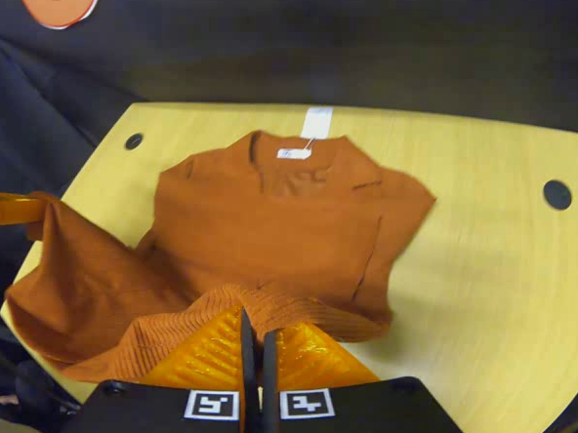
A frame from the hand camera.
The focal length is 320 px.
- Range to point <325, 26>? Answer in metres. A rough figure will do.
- ~0.32 metres
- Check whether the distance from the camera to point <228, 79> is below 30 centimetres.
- no
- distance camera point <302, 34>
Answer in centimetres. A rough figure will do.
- ~35 centimetres
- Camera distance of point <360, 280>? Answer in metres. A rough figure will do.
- ~0.37 metres
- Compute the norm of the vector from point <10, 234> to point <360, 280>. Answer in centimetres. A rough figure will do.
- ~131 centimetres
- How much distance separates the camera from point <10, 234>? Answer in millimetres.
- ~899 millimetres
